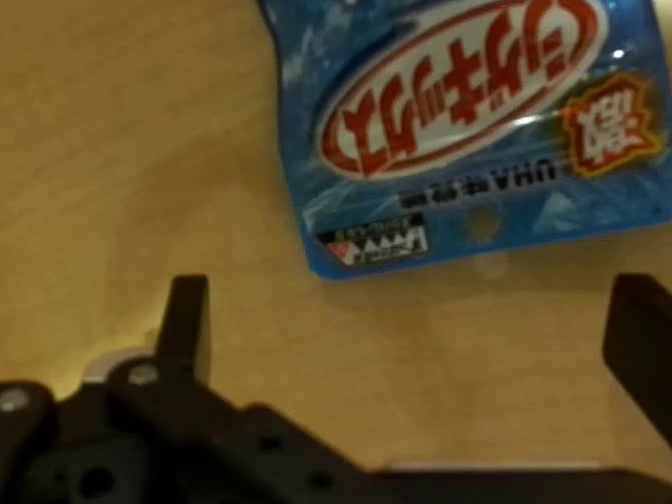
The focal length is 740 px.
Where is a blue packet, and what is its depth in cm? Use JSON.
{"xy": [478, 119], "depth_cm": 16.2}
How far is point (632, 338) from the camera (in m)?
0.151
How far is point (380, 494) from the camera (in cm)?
8.2
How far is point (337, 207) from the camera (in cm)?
17.6
